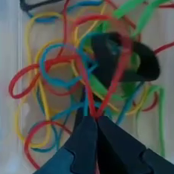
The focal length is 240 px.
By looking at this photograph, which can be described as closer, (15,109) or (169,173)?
(169,173)

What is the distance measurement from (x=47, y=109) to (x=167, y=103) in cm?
9.9

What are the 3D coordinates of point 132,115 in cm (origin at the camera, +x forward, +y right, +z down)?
(19.4, 3.5, 2.3)

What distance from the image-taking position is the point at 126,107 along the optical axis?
188 mm

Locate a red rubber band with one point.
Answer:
(97, 61)

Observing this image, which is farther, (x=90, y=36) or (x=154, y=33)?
(x=154, y=33)

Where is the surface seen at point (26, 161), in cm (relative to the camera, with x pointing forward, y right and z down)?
(18.6, -4.8, 5.9)

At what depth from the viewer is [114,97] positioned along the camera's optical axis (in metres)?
0.181

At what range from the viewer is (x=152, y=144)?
0.660 feet

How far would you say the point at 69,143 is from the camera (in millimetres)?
77

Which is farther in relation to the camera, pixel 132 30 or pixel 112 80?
pixel 132 30

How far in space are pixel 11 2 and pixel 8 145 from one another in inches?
4.29

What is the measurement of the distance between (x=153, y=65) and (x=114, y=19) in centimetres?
4.5

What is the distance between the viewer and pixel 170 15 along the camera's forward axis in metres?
0.198

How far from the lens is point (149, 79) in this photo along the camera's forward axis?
0.173 meters

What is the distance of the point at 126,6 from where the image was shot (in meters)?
0.182

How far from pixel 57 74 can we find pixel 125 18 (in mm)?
67

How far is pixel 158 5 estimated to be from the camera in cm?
19.5
